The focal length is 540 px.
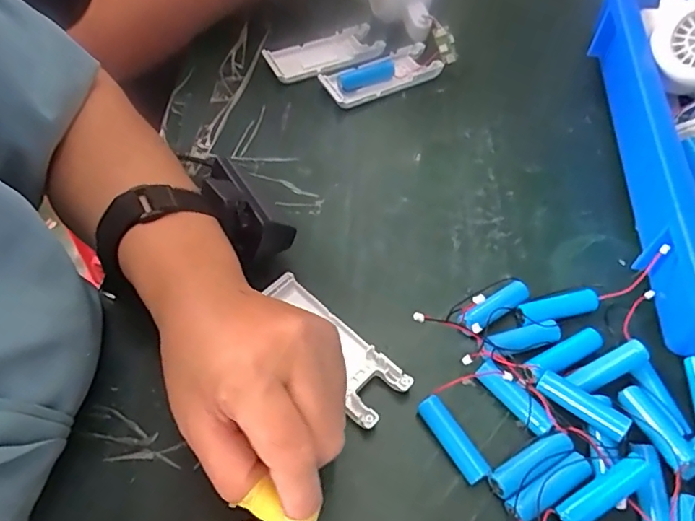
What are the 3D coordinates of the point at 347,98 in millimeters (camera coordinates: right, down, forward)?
(0, -136, 450)

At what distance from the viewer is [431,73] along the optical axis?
0.466 m

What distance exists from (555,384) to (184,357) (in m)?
0.201

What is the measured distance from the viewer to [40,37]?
30.6cm

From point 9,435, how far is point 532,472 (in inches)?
9.97

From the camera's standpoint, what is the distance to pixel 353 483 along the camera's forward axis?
289 mm

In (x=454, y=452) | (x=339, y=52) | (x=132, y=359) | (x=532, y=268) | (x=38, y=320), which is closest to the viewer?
(x=38, y=320)

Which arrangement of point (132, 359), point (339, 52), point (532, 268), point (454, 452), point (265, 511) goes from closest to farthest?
1. point (265, 511)
2. point (454, 452)
3. point (132, 359)
4. point (532, 268)
5. point (339, 52)

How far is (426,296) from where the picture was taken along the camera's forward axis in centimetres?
35.1

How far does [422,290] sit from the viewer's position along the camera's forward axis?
354 millimetres

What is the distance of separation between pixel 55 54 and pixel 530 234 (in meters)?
0.323

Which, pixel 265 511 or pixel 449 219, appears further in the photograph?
pixel 449 219

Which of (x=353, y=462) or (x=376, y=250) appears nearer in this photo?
(x=353, y=462)

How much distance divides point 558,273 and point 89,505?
309mm

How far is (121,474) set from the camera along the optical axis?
285 millimetres

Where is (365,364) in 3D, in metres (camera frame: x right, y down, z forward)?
(0.011, 0.062, 0.323)

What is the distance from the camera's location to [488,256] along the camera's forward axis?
14.63 inches

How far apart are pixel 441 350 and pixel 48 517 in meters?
0.230

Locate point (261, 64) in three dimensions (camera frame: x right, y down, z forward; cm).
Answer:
(-7.6, -17.3, 47.3)

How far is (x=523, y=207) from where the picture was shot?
1.288ft

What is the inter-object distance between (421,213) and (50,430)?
0.264 meters

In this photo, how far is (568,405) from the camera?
0.974ft

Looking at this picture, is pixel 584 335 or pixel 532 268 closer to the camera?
pixel 584 335
